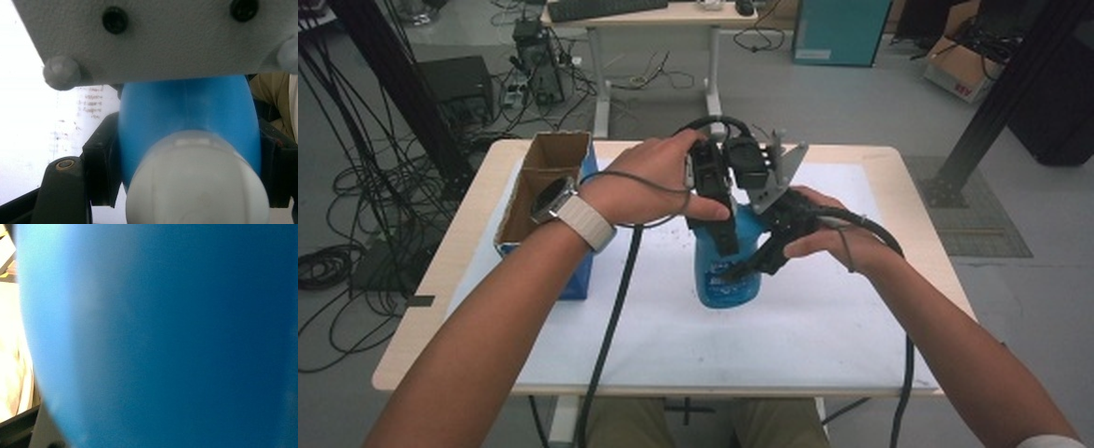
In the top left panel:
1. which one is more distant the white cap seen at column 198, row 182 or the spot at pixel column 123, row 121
The more distant is the spot at pixel column 123, row 121.
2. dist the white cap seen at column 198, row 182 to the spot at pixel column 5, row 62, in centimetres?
Looks like 40.9 centimetres.
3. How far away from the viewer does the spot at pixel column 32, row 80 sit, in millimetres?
The spot at pixel column 32, row 80 sits about 355 millimetres away.
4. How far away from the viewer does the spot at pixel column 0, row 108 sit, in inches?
14.4 inches.
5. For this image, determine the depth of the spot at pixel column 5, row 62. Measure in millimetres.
It's 357 millimetres away.
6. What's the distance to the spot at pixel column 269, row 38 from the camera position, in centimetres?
Somewhere near 5.1 centimetres.
